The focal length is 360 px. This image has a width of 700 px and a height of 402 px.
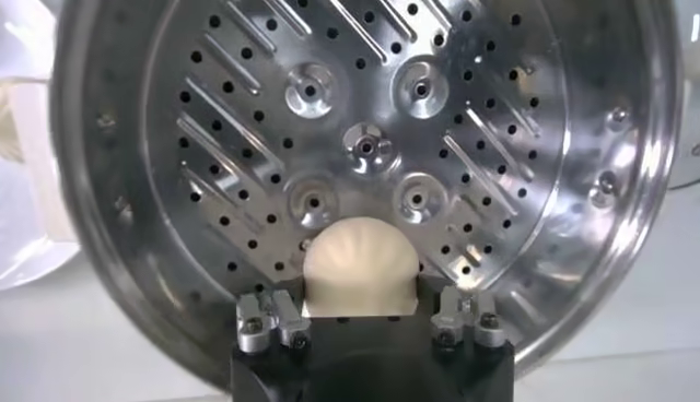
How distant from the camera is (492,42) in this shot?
0.756 ft

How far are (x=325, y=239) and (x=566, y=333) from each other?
0.16 meters

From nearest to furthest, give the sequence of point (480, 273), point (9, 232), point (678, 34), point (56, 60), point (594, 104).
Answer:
point (56, 60)
point (678, 34)
point (594, 104)
point (480, 273)
point (9, 232)

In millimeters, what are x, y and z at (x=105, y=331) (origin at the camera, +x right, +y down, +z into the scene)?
(-284, 143, 410)

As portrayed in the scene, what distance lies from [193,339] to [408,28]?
0.725 ft

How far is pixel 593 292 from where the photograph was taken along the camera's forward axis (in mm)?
208

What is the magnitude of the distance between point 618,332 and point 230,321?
52.6 centimetres

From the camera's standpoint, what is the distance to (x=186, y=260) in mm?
237

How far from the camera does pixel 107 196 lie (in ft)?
0.59

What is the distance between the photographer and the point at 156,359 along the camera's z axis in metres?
0.42

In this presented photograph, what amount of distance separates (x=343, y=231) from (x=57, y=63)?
6.63 inches

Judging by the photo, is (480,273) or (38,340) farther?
(38,340)

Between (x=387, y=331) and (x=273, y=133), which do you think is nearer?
(x=387, y=331)

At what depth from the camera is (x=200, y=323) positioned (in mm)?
219

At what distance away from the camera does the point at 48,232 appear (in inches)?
7.42

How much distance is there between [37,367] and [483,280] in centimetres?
50.0

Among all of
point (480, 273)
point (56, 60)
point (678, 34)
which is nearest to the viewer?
point (56, 60)

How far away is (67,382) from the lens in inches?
16.55

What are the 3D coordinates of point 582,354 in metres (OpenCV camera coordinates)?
(0.320, 0.204, 0.496)

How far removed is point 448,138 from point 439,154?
13 millimetres

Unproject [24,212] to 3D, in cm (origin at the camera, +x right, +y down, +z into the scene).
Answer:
(-33.3, 0.5, 36.2)

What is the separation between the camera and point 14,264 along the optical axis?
1.208ft
